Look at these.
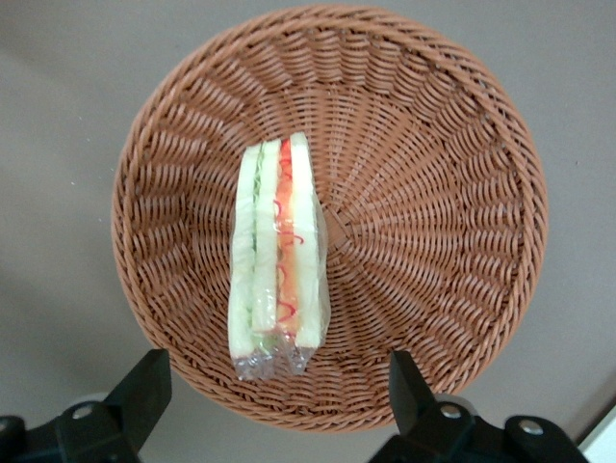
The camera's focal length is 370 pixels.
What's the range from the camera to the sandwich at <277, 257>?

It's roughly 208 millimeters from the lens.

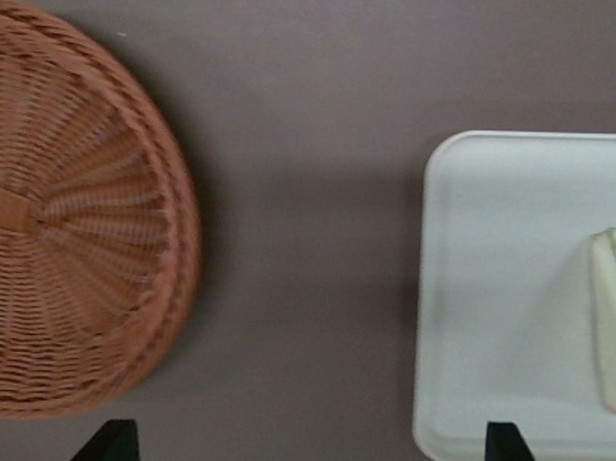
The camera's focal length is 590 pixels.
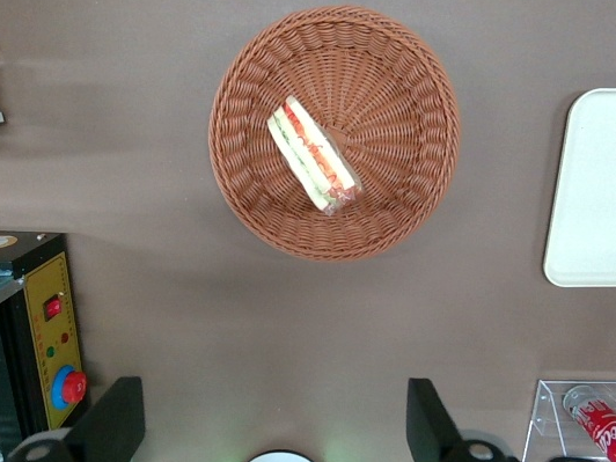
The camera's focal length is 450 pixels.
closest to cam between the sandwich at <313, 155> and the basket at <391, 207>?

It looks like the sandwich is nearer.

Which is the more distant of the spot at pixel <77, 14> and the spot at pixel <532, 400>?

That would be the spot at pixel <532, 400>.

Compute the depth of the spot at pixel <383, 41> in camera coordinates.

Approximately 507 millimeters.

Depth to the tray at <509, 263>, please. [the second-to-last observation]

The camera is 422 millimeters from the tray at <509, 263>.

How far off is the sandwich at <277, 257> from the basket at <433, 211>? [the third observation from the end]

They're about 135 millimeters apart.

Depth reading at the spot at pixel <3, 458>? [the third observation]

The spot at pixel <3, 458> sits about 577 millimeters away.

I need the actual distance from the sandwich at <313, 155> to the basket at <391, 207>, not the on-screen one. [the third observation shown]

Just about 145 millimeters.

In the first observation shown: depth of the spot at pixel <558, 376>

The camera is 324 millimeters from the spot at pixel <558, 376>.

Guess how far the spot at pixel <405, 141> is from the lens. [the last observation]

That's 562 millimeters.

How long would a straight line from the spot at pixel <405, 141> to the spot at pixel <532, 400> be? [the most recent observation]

Close to 458 millimeters.

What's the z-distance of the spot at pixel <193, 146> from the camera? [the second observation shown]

Close to 432 millimeters.

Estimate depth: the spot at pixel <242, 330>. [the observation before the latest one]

Approximately 465 millimeters.

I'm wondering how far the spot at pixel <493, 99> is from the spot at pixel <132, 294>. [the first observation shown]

Just about 273 millimeters.

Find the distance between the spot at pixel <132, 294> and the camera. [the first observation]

It's roughly 265 millimeters from the lens.

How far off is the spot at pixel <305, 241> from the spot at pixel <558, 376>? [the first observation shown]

273 millimeters or so.

